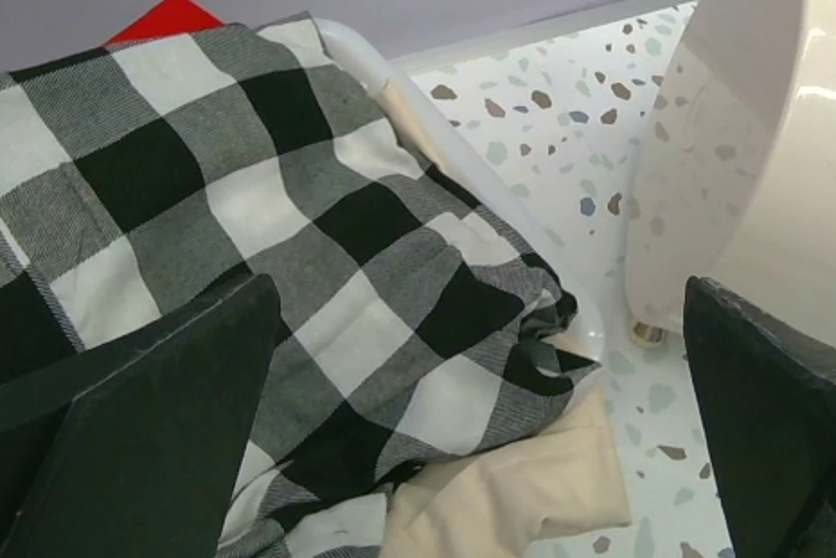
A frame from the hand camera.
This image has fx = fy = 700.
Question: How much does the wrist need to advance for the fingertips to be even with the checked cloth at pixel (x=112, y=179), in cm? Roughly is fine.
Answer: 11 cm

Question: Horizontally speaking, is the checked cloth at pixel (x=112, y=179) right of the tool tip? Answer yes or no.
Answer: no

